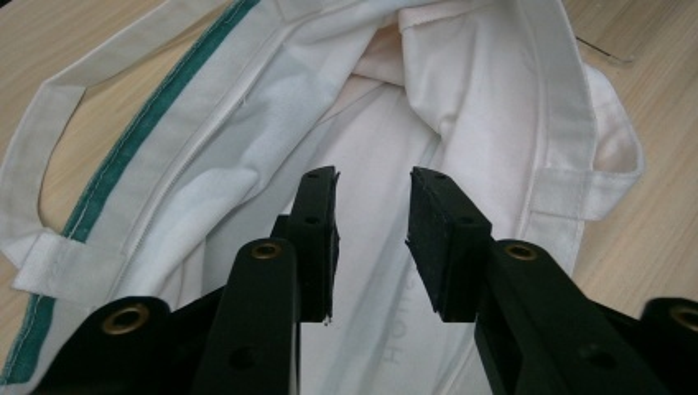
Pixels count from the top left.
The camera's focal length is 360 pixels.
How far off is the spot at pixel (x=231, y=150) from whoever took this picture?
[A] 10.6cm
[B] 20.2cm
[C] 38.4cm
B
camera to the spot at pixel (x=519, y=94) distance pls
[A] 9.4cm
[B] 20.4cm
B
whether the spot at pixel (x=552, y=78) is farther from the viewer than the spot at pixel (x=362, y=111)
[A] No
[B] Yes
A
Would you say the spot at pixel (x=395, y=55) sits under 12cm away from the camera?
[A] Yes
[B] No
B
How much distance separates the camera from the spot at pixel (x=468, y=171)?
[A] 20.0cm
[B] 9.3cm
A
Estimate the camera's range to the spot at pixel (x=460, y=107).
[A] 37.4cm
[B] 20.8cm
B
